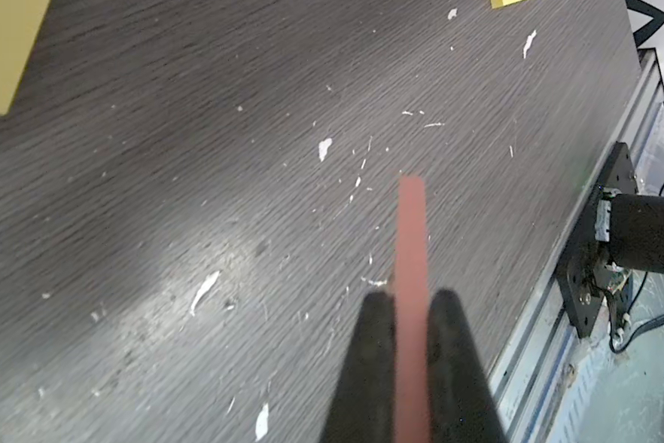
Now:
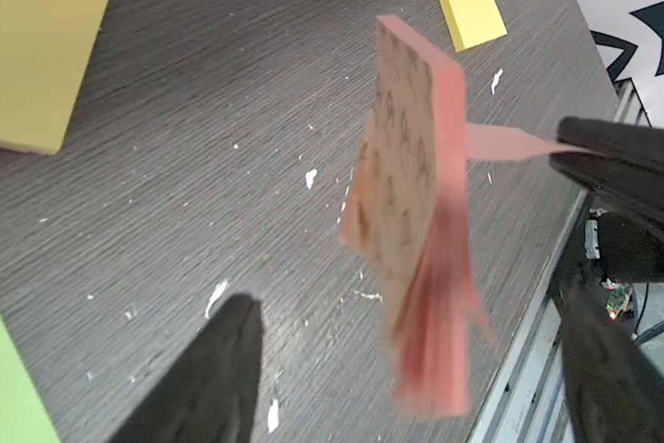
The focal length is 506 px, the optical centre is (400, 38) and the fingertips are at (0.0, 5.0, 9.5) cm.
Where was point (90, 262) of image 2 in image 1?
[48, 252]
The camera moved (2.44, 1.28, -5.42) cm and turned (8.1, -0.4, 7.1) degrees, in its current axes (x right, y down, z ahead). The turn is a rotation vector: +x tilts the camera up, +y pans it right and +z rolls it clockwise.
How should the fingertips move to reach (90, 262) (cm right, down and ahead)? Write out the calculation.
Match in image 1: (48, 252)
Lens distortion: small
Without the rotation = (48, 252) rotated by (-8.1, 0.4, -7.1) degrees = (61, 387)
Shift in y = 387 - 262 = 125 px
Pixels from centre = 387 - 38 = 349 px
Depth = (focal length * move down - pixels from centre * move ahead) / shift = (506 * 1.28 - 349 * (-5.42)) / 125 = (647.68 - (-1891.58)) / 125 = 2539.26 / 125 = 20.3 cm
Right of the camera ~ -12.5 cm
Down from the camera ~ 8.5 cm
Offset = (right, down, depth) - fingertips = (-12.5, 8.5, 20.3) - (0.0, 5.0, 9.5) = (-12.5, 3.5, 10.8) cm
Would the fingertips close on that exact spot? no
